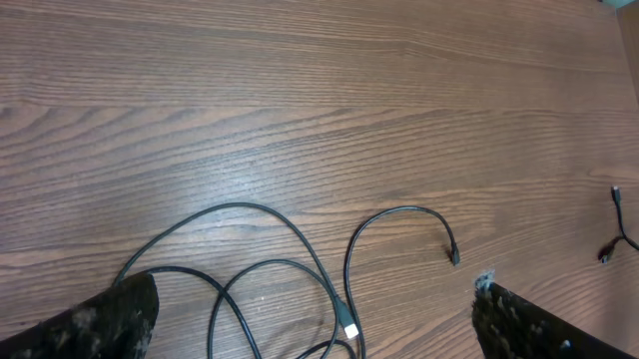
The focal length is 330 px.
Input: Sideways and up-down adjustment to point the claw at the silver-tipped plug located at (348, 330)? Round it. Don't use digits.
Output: right three centimetres, down twenty-four centimetres
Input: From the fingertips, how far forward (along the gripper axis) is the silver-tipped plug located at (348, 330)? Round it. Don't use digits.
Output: eighteen centimetres
